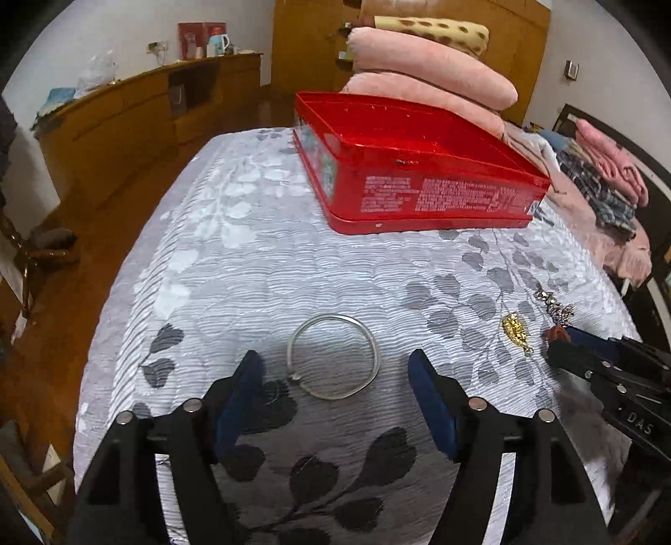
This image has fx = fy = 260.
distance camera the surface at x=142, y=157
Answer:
1052mm
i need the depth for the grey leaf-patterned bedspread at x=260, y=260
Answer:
160mm
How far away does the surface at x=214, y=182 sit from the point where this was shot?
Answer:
216mm
